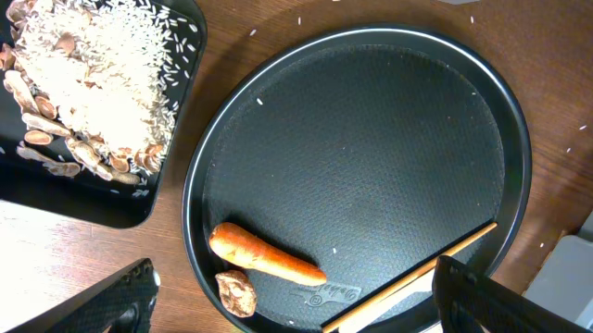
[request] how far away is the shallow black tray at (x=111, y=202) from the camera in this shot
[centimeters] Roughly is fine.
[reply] ~27cm.
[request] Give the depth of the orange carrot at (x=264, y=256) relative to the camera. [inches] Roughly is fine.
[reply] ~11in.
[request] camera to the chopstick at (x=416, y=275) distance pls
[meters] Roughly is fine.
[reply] ~0.36m.
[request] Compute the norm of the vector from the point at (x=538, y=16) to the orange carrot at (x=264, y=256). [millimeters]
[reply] ~354mm.
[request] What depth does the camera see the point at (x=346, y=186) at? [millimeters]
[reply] ~308mm.
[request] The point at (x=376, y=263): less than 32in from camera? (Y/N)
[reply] Y.
